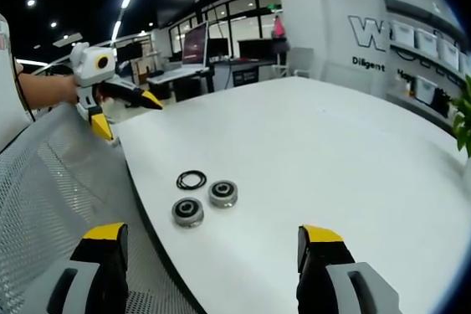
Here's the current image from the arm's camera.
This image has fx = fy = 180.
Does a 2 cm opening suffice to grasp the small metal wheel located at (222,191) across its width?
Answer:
No.
